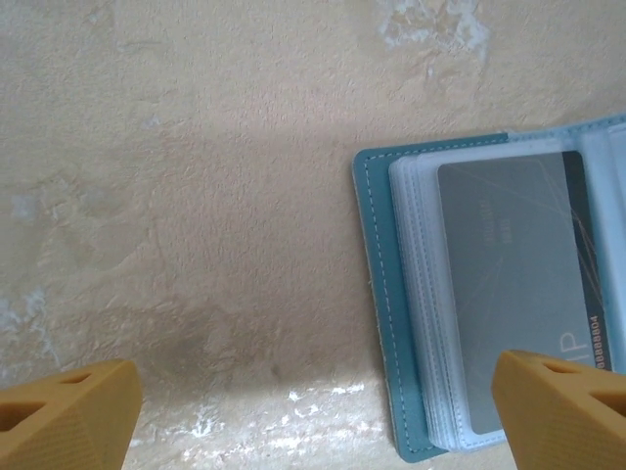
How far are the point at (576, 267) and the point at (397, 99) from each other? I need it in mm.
Close to 83 millimetres.
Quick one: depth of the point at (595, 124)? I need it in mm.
Roughly 135 millimetres.
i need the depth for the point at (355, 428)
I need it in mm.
127 millimetres.
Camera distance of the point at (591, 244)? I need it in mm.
Looks like 128 millimetres.
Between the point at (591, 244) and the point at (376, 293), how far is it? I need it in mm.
76 millimetres
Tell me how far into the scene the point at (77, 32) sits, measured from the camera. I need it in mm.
Its depth is about 115 millimetres.
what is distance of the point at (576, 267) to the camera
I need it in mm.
126 millimetres.
